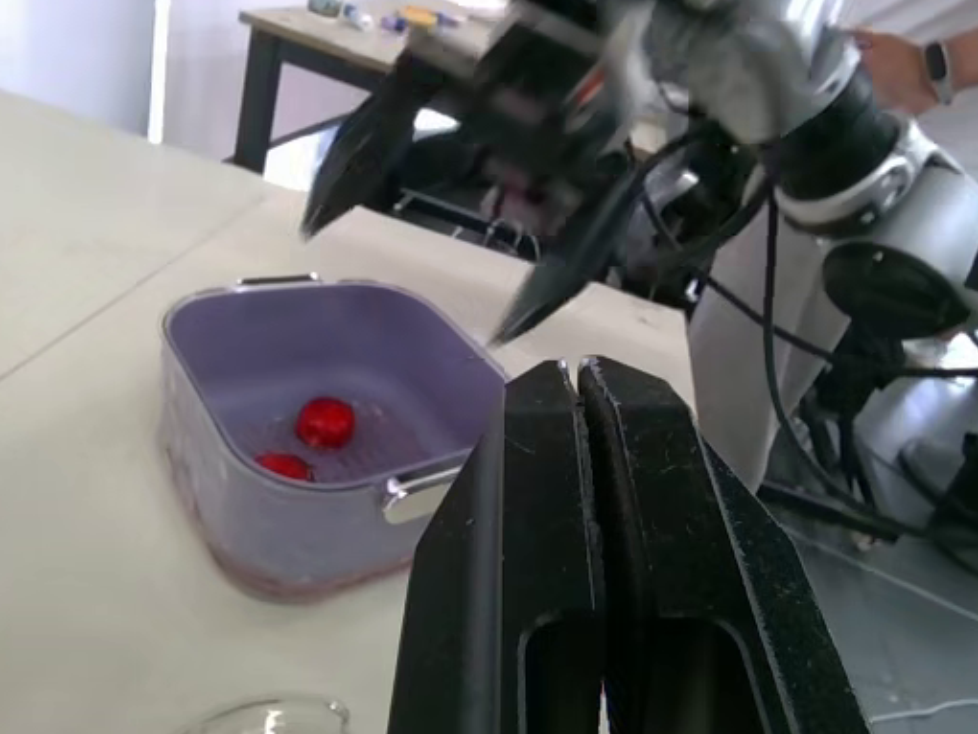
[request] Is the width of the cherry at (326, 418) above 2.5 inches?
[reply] no
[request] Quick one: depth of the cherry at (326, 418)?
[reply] 14.9 inches
